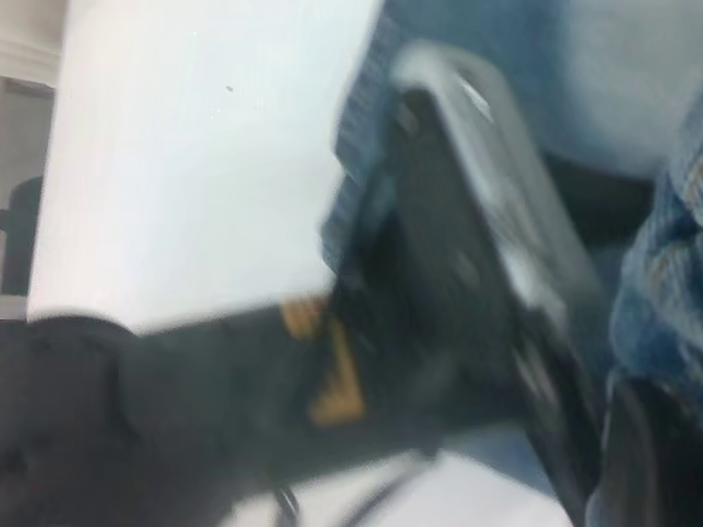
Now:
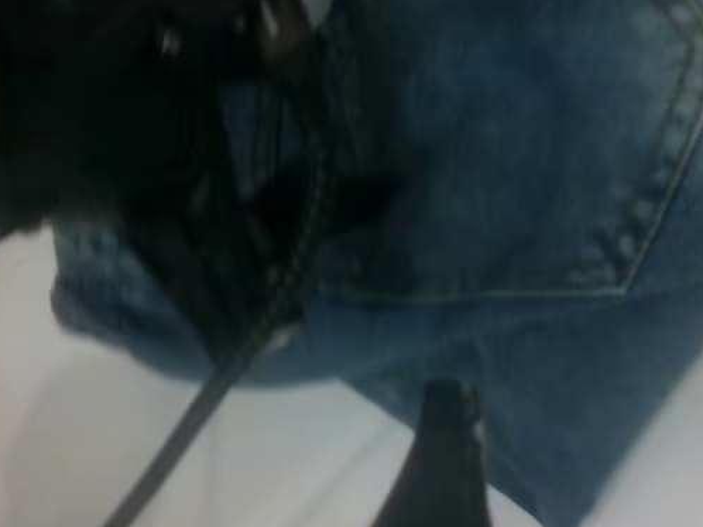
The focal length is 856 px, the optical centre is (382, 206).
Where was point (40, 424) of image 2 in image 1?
out of view
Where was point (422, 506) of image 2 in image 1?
on the gripper
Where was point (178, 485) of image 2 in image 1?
out of view
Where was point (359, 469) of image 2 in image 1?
out of view
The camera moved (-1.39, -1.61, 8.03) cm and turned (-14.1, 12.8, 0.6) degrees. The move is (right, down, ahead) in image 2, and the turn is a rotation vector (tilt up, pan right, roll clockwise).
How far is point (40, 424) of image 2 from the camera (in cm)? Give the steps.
Same point in image 1: out of view, so can't triangulate
Depth ≈ 50.4 cm
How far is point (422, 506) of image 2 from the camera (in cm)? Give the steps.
Same point in image 1: it moves with the camera, so can't triangulate
Depth ≈ 9.1 cm
